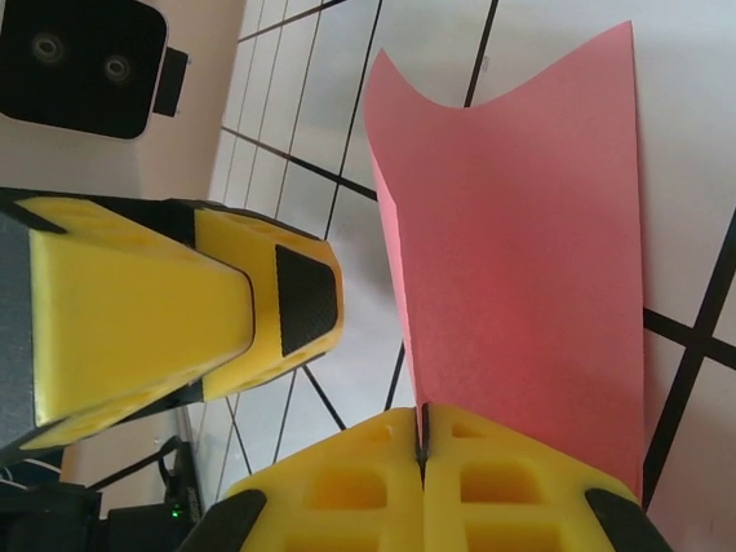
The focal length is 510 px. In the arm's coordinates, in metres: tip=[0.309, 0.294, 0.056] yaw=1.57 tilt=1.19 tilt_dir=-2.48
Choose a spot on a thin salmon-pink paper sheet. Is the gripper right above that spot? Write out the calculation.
Thin salmon-pink paper sheet: at (509, 195)
Where the gripper would land: (584, 433)
Gap right in the image ≈ -0.012 m
Gap up in the image ≈ 0.063 m
Image right, in the arm's axes = (cos(yaw), sin(yaw)) = (cos(1.57), sin(1.57)) = (0.001, 1.000)
Image up, in the arm's axes = (-sin(yaw), cos(yaw)) = (-1.000, 0.001)
Move = gap right * image right + gap up * image up = -0.012 * (0.001, 1.000) + 0.063 * (-1.000, 0.001) = (-0.063, -0.012) m
Goal = tip + move = (0.309, 0.294) + (-0.063, -0.012) = (0.246, 0.282) m
Length of the move = sqrt((-0.063)^2 + (-0.012)^2) = 0.064 m
Lined up (within 0.02 m)? 0.064 >= 0.02, so no
